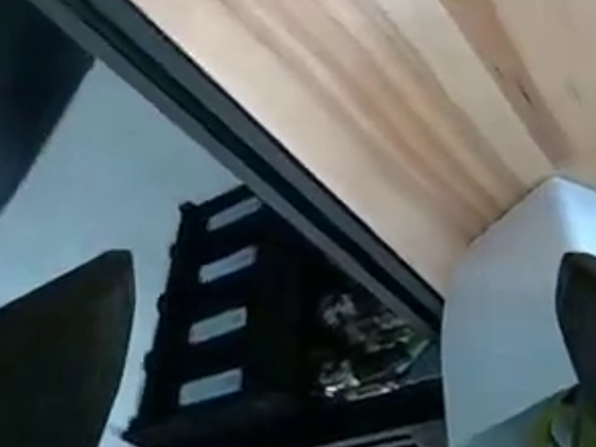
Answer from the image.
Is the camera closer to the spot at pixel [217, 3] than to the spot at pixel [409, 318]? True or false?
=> true
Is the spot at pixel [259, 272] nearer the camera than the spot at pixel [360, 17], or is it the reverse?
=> The spot at pixel [360, 17] is in front.
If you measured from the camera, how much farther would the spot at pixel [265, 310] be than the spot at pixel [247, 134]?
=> The spot at pixel [265, 310] is farther by 0.196 m.
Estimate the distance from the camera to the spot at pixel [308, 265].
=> It's about 0.399 m away.
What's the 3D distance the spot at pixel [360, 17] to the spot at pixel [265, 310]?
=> The distance is about 0.253 m.
